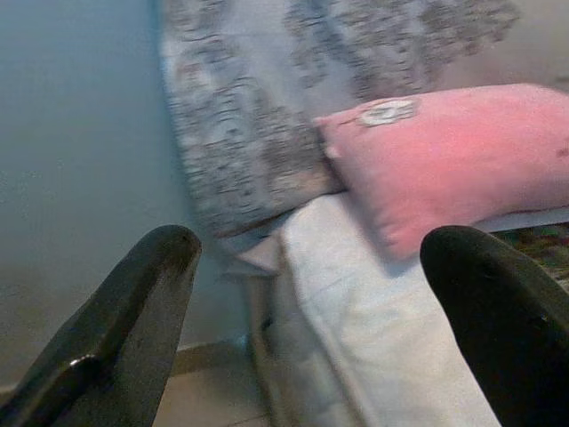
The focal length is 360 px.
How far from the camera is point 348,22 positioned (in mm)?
528

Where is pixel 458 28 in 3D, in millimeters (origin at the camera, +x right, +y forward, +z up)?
(269, 555, 282)

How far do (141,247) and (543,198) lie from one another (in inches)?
18.68

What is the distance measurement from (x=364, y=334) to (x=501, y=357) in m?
0.303

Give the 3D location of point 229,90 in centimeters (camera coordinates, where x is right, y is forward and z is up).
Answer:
(-7.6, 50.9, 17.1)

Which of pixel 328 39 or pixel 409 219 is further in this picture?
pixel 328 39

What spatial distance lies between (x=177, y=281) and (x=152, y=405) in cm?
2.6

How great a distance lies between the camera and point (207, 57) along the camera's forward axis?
1.653 feet

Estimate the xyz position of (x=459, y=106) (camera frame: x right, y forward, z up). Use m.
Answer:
(0.234, 0.482, 0.141)

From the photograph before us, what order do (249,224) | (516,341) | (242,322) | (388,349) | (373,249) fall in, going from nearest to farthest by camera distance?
1. (516,341)
2. (388,349)
3. (373,249)
4. (249,224)
5. (242,322)

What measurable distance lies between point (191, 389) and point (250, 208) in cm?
59.7

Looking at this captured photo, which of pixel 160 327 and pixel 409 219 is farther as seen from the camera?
pixel 409 219

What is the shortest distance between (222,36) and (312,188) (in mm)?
251

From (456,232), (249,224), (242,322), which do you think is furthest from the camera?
(242,322)

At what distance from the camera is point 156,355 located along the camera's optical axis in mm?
74

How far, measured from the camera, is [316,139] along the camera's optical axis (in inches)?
21.83

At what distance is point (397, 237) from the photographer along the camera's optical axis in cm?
40.2

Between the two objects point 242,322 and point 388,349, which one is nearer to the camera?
point 388,349

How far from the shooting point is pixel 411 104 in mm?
503

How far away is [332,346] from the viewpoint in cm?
37.5

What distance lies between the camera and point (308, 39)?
1.735 feet

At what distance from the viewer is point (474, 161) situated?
413mm

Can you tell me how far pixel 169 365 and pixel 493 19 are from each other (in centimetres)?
68.1
